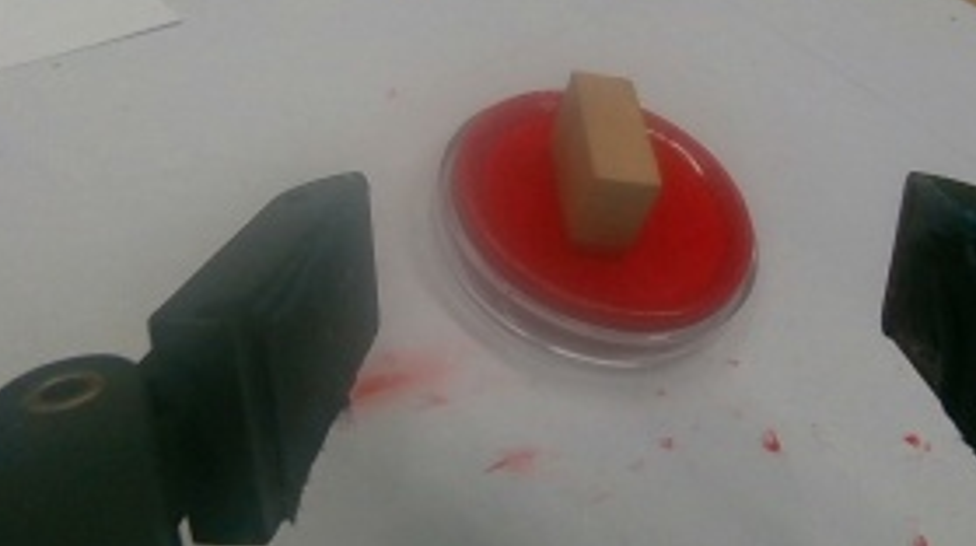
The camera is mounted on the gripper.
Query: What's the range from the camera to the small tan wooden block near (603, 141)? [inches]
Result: The small tan wooden block near (603, 141) is at a depth of 6.3 inches.
